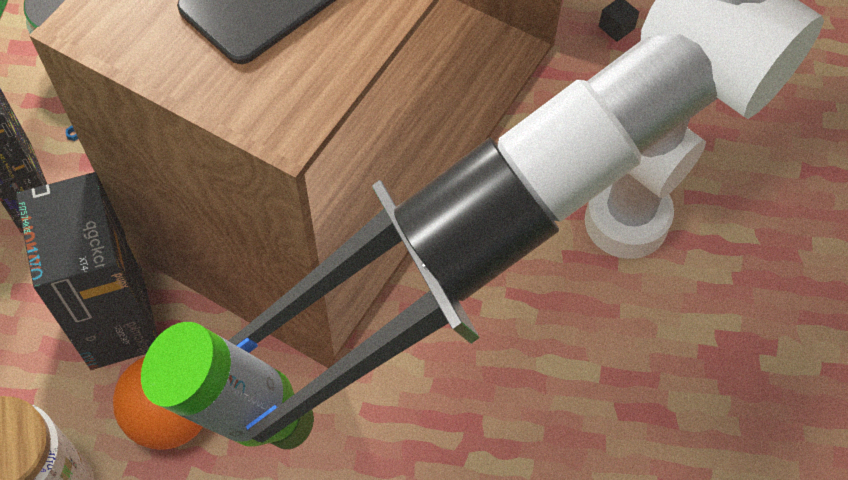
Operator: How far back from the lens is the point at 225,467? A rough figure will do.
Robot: 36 inches
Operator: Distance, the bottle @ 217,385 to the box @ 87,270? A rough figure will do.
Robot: 12 inches
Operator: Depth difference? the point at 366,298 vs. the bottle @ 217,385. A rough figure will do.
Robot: 17 inches
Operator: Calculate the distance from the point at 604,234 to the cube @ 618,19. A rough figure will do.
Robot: 10 inches
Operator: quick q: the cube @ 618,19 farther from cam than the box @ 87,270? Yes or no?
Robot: yes
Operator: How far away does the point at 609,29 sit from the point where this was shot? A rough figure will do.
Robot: 44 inches
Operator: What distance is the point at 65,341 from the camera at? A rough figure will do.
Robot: 38 inches
